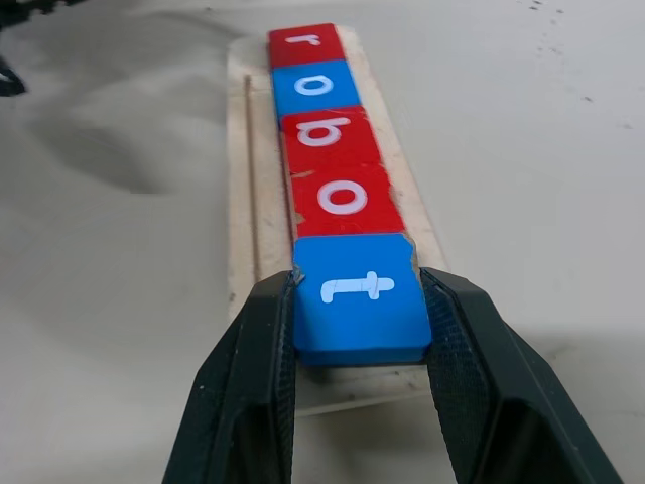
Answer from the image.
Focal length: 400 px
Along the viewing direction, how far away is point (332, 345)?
8.5 cm.
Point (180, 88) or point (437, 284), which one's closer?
Point (437, 284).
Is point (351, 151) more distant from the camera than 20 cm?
No.
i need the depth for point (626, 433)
9.5 cm.
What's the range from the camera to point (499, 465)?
6.3 cm.
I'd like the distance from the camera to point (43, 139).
16.8 cm.
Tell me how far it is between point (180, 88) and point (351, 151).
10.1 cm.
